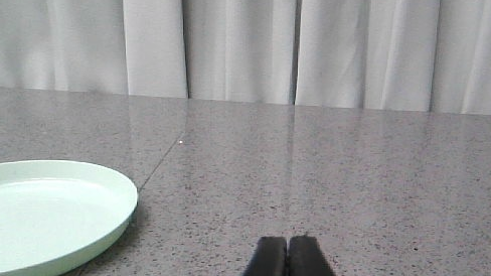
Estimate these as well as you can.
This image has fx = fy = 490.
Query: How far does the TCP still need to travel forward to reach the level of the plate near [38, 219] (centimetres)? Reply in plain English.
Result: That'd be 18.2cm.
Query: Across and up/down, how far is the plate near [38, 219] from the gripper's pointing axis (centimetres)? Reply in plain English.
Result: The sideways and vertical offset from the gripper's axis to the plate near [38, 219] is 15.8cm to the left and 8.6cm down.
